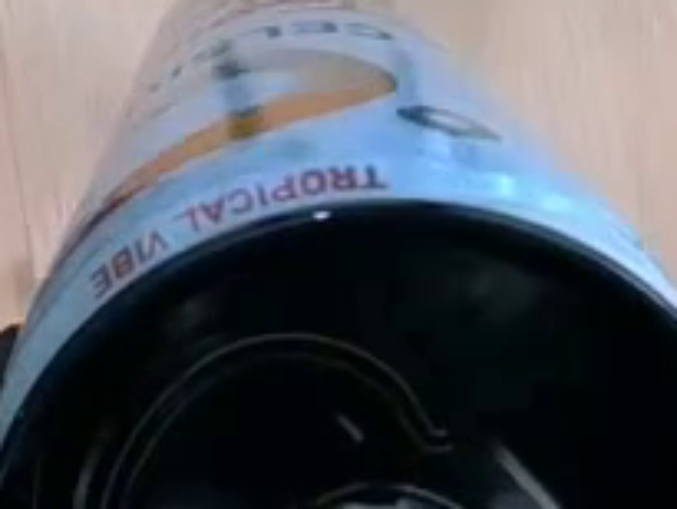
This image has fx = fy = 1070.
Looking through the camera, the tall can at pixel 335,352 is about 8 centimeters away.
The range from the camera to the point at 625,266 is 7 centimeters.
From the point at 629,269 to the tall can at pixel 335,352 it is 2 centimeters.
